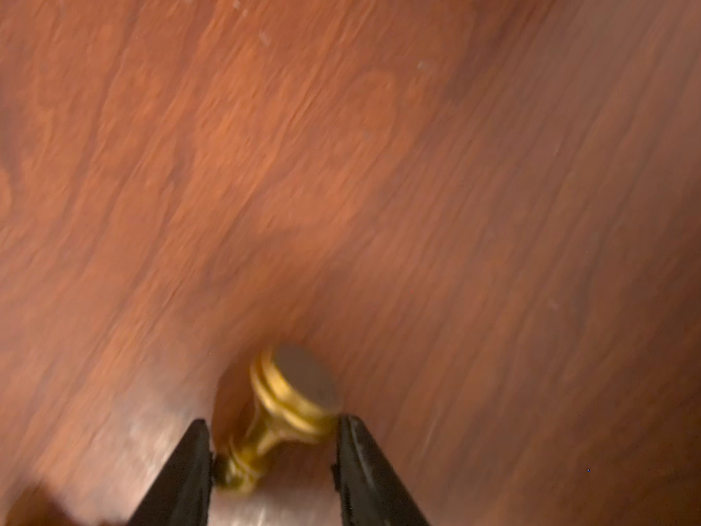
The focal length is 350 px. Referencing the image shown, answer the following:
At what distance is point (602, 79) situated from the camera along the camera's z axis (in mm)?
123

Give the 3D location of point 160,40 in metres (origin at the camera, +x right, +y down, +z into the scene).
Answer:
(-0.059, -0.065, 0.097)

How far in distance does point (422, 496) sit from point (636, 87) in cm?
13.3

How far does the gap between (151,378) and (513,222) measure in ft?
0.386

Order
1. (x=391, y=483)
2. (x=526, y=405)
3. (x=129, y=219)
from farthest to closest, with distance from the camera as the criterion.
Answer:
(x=526, y=405) → (x=129, y=219) → (x=391, y=483)

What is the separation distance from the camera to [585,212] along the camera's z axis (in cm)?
12.2

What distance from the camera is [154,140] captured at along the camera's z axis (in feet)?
0.318

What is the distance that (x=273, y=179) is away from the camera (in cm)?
10.4

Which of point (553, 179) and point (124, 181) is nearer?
point (124, 181)

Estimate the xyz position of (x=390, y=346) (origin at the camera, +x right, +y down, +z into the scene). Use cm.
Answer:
(1.0, 2.3, 11.1)

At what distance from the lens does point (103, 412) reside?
9.5 centimetres

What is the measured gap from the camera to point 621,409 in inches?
4.88

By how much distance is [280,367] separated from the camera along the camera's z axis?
9.0 cm

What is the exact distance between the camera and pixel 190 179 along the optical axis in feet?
0.326

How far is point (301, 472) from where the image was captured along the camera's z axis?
0.106 metres

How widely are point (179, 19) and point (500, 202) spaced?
113 mm

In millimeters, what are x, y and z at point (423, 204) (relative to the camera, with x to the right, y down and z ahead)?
(21, -17, 113)

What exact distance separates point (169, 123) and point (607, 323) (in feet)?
0.470

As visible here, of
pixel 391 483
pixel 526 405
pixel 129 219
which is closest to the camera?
pixel 391 483

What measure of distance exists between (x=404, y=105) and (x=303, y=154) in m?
0.034

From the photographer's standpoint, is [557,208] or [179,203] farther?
[557,208]

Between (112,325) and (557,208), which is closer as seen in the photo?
(112,325)

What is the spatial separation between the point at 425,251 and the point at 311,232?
0.035 metres
